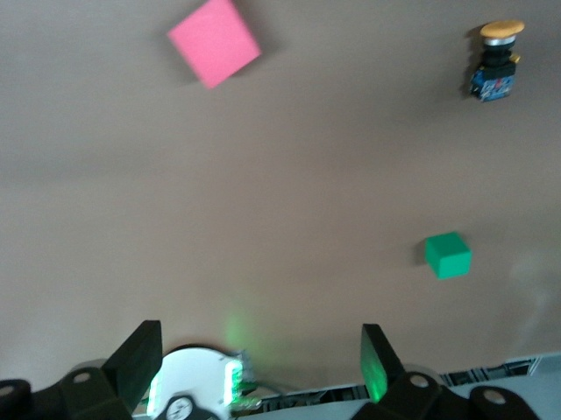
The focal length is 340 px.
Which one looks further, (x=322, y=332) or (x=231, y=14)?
(x=322, y=332)

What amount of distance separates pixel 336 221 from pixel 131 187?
293 mm

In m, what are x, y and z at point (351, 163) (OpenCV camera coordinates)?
(0.092, -0.068, 0.459)

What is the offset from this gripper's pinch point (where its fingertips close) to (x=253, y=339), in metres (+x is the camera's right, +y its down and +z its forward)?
(-0.047, 0.184, 0.500)

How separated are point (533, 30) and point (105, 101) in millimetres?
494

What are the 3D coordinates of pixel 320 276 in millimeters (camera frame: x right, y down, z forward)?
(63, 108, 581)

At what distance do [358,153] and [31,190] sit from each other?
42.9 cm

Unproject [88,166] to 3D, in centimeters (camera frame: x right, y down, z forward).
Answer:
(-24.7, -6.0, 42.6)

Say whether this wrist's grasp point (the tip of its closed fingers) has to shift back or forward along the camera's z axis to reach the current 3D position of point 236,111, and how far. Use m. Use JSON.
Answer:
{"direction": "forward", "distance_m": 0.240}

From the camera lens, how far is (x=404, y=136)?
1.458 feet

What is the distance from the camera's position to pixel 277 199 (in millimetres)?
482

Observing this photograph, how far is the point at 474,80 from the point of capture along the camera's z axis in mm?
401

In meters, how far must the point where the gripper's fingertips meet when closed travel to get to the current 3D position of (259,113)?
0.306

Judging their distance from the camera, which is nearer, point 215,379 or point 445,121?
point 445,121

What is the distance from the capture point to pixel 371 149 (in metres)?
0.450

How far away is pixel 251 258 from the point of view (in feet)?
1.775

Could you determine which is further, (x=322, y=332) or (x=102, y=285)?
(x=322, y=332)

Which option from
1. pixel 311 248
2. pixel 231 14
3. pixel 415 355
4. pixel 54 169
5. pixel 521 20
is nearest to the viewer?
pixel 231 14

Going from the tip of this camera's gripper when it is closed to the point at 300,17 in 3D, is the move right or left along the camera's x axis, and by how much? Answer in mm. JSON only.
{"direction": "right", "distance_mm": 28}

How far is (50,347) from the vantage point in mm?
623

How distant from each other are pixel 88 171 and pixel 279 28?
0.291m

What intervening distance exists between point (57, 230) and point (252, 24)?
383 mm

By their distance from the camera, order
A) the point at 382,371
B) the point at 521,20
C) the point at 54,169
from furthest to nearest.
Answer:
the point at 54,169, the point at 521,20, the point at 382,371

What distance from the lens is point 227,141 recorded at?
1.393 feet

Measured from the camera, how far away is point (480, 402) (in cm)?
9.4

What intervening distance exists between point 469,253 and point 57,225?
60.2 cm

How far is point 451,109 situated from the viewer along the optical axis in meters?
0.429
